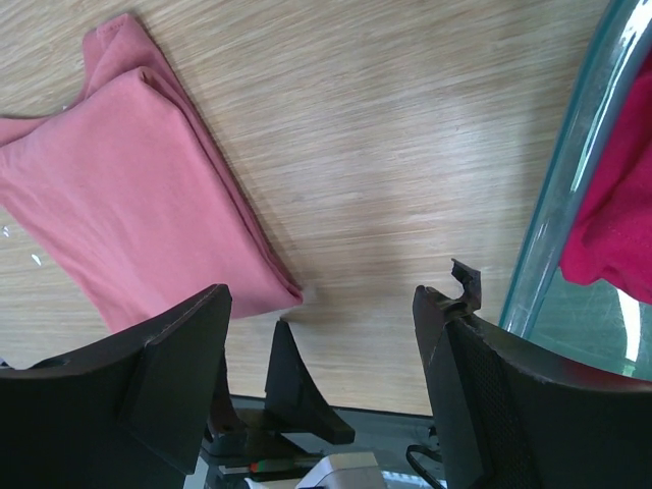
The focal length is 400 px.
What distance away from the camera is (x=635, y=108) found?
139 millimetres

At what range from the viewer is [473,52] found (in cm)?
19.7

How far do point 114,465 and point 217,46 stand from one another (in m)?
0.232

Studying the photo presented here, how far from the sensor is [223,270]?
320mm

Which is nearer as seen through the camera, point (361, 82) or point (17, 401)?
point (17, 401)

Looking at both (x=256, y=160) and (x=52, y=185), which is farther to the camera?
(x=52, y=185)

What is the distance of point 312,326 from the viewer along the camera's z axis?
0.361m

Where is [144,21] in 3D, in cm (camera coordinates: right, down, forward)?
(-11.4, -13.8, 24.5)

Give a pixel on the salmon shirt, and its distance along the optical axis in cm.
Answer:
(132, 194), 30.1 cm

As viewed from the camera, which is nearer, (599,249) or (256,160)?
(599,249)

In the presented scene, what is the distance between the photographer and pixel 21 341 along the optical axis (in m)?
0.623

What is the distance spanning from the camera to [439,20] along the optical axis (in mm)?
194

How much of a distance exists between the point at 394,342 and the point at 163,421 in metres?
0.268

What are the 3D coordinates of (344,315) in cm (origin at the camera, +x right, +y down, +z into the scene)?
(1.5, 6.0, 33.8)

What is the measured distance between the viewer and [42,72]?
296 mm

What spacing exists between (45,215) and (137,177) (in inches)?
5.40

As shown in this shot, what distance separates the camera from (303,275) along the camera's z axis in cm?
32.7

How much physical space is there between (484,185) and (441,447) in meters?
0.161
